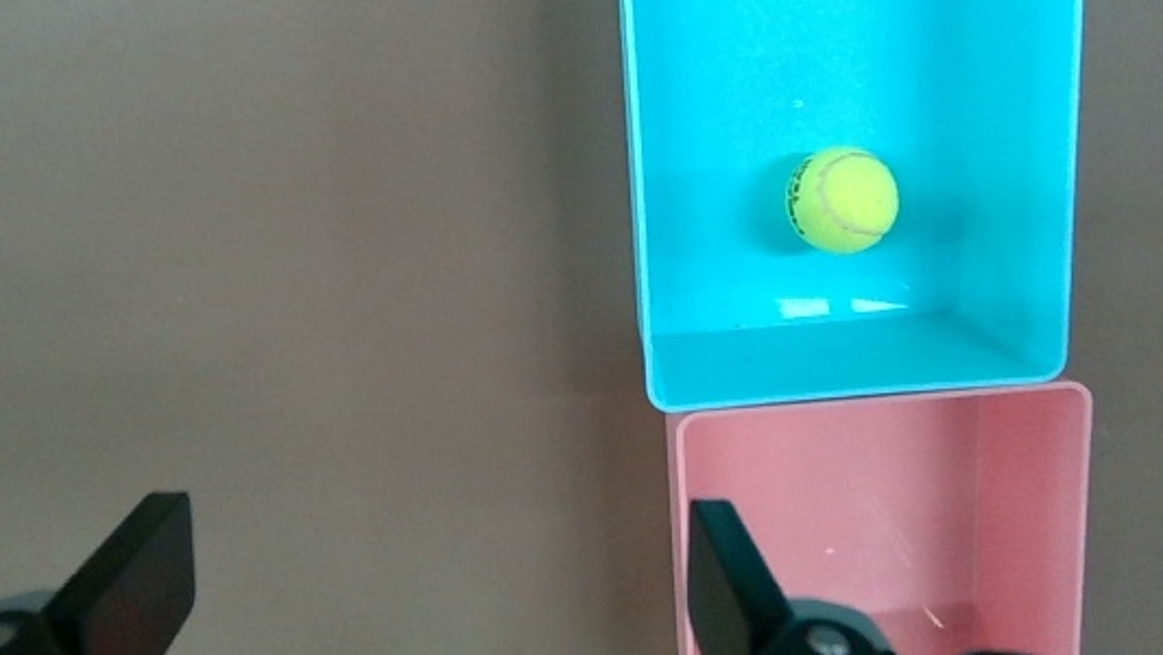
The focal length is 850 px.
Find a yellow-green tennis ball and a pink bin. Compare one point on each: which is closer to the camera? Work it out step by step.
Yellow-green tennis ball: at (843, 197), depth ≈ 50.3 cm
Pink bin: at (926, 511), depth ≈ 60.1 cm
Depths: 50.3 < 60.1
Answer: yellow-green tennis ball
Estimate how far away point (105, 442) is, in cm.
59.6
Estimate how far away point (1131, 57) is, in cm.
54.0
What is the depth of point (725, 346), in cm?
55.6
